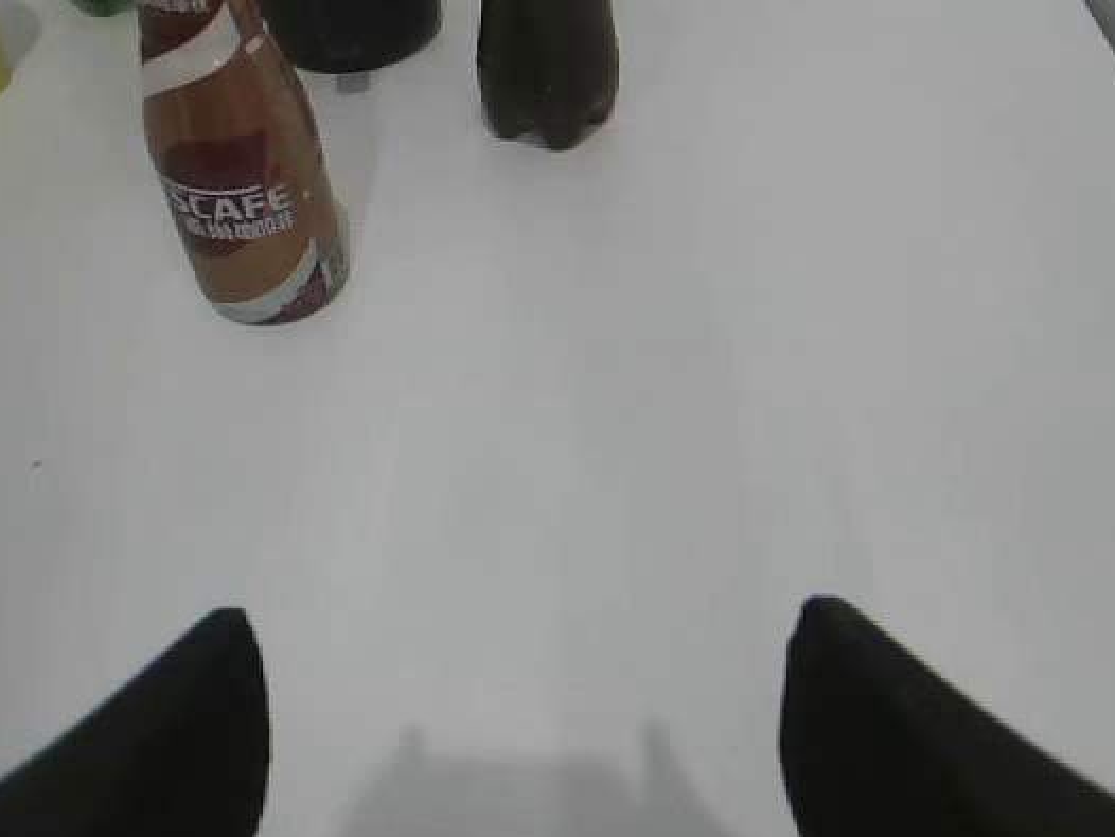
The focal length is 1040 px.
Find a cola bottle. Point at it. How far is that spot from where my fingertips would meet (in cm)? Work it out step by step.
Where the fingertips would meet: at (528, 688), depth ≈ 12.1 cm
Cola bottle: at (545, 51), depth ≈ 38.4 cm
Ahead = object depth - fingertip depth = 38.4 - 12.1 = 26.3 cm
Right of the fingertips ≈ 0.4 cm
Down from the fingertips ≈ -17.9 cm
Distance = √(ahead² + right² + down²) = √(26.3² + 0.4² + (-17.9)²) = 31.8 cm
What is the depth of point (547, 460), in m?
0.32
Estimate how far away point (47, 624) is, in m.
0.30
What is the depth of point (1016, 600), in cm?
28.8
